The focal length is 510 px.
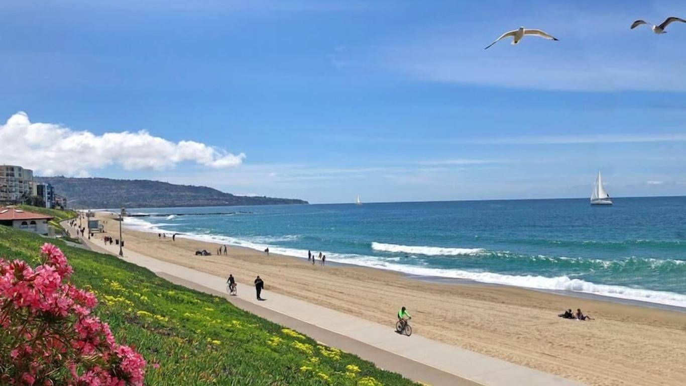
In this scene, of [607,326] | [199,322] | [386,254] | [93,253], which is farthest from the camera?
[386,254]

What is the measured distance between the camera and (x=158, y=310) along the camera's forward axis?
10.9 m

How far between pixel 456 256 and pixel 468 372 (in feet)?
122

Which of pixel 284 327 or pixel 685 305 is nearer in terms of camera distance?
pixel 284 327

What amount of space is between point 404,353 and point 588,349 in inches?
288

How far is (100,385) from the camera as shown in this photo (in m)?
2.83

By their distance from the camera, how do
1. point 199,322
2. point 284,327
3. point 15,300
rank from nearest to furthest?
point 15,300
point 199,322
point 284,327

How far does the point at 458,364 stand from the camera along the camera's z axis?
1390 centimetres

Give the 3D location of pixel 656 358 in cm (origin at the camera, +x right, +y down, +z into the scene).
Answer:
(1033, 544, 1673)

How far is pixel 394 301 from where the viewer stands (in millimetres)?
26203

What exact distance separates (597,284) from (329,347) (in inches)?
1018

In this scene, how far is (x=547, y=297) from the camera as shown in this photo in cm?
2927

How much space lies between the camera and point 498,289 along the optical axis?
3172 centimetres

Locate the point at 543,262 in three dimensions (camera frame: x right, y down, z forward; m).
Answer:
(17.24, 5.95, 43.75)

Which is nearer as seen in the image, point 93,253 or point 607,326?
point 607,326

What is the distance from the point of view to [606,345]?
18.2m

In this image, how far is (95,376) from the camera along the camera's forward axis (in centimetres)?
286

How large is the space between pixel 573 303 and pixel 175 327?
78.4 ft

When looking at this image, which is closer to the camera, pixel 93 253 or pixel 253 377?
pixel 253 377

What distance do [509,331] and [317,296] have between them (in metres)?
10.2

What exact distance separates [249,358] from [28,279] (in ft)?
18.9

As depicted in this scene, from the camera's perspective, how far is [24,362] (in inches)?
112

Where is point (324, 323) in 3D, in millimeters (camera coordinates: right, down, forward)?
(-667, 4757, 18469)
